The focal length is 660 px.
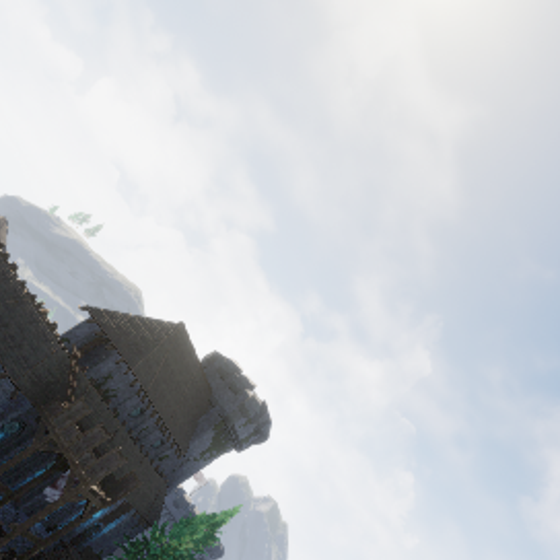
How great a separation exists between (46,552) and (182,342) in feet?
64.5

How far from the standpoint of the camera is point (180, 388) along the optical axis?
5401 cm

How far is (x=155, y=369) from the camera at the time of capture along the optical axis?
4916cm

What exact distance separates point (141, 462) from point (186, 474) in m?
11.0

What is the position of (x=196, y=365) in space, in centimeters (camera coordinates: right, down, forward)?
(-729, 772, 5625)

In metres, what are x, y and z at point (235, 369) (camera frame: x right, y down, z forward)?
(-4.30, 8.85, 61.65)

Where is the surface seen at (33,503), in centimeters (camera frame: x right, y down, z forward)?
(-1750, 1586, 4398)

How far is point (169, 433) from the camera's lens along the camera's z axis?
5398 centimetres

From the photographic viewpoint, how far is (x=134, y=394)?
48.5 meters

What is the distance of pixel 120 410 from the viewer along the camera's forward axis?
159 ft

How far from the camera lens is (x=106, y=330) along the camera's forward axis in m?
48.3

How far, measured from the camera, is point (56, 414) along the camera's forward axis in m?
36.4

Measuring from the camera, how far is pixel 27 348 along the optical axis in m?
37.9

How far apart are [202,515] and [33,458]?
63.9 feet

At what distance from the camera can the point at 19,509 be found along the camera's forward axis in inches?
1678
